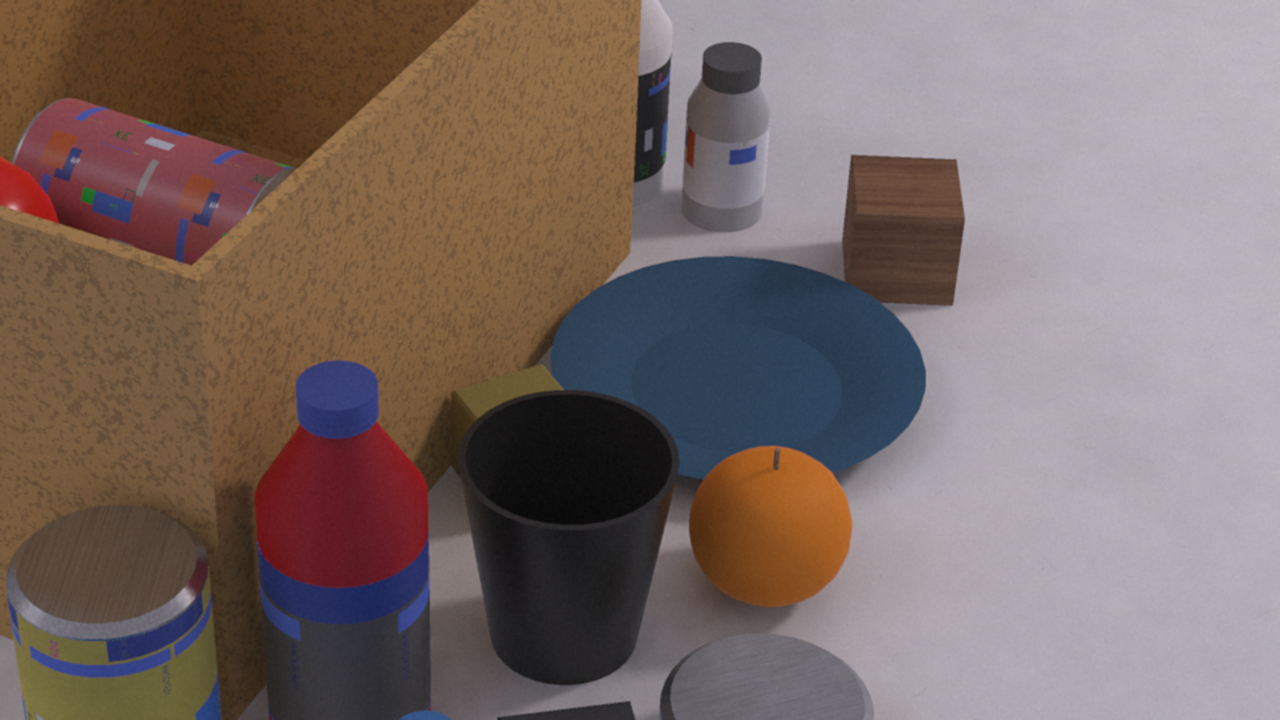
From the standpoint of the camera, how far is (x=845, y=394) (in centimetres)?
121.9

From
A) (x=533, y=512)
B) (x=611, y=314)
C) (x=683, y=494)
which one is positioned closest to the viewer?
(x=533, y=512)

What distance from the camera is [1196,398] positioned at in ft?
4.052

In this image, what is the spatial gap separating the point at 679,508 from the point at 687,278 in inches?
6.32

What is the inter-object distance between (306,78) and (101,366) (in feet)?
1.358

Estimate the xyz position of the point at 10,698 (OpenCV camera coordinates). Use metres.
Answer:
(-0.257, 0.138, 1.043)

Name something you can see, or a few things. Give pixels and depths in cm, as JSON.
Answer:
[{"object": "block", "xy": [903, 228], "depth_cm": 126.0}, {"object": "cup", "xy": [566, 574], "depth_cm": 101.1}]

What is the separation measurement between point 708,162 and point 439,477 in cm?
24.7

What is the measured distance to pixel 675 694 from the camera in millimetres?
1010

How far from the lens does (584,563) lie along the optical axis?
1007 millimetres

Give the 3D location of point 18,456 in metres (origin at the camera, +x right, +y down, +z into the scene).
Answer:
(-0.243, 0.038, 1.001)

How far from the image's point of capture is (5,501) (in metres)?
1.021

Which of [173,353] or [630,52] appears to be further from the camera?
[630,52]

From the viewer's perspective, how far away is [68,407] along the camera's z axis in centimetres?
97.2

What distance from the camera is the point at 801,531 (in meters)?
1.065

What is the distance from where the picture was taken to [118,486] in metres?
0.985

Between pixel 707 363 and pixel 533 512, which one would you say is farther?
pixel 707 363

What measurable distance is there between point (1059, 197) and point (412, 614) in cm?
53.5
